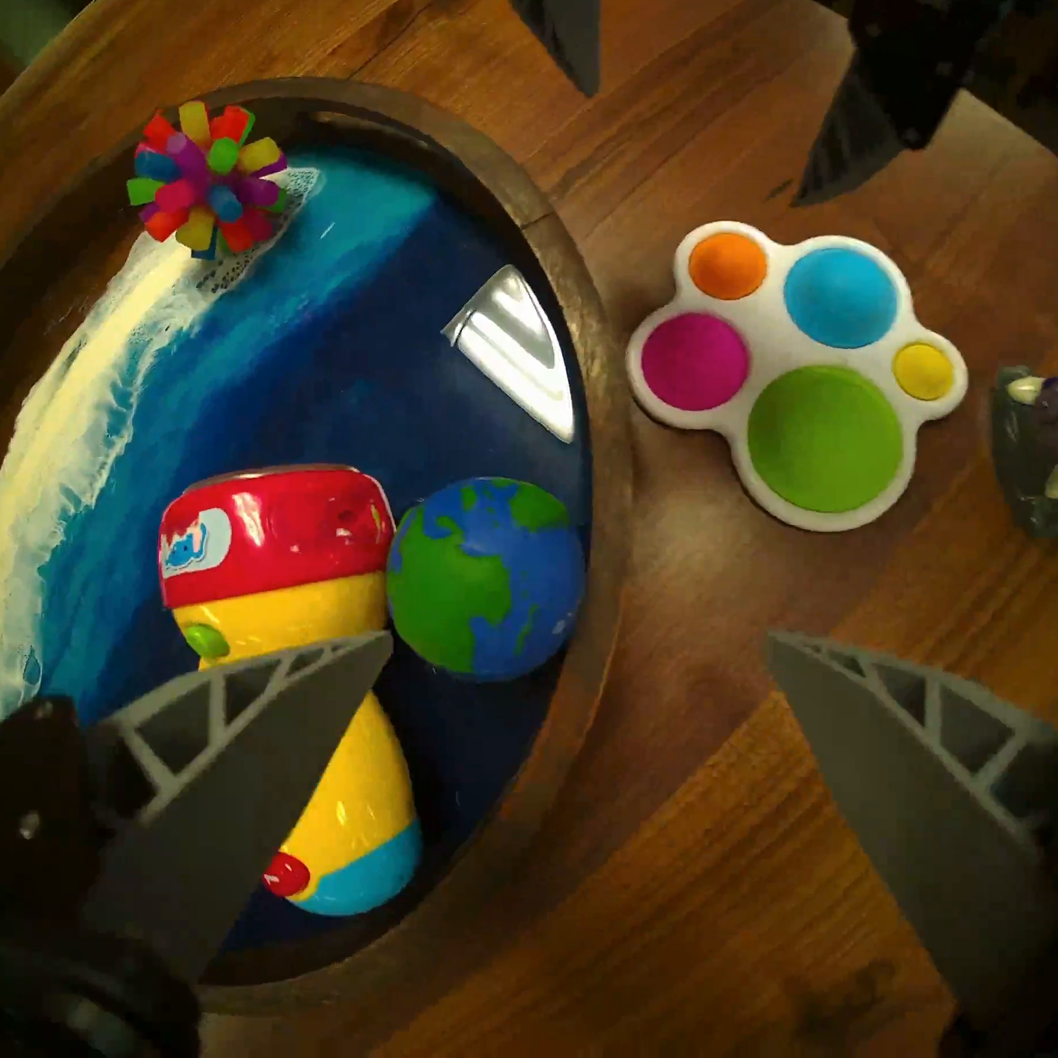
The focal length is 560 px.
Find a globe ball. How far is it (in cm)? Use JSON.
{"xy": [485, 587], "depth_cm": 15.1}
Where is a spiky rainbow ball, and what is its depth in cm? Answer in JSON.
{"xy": [205, 177], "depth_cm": 21.6}
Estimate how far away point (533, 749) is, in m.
0.17
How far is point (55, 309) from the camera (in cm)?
27.8
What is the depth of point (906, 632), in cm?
20.5
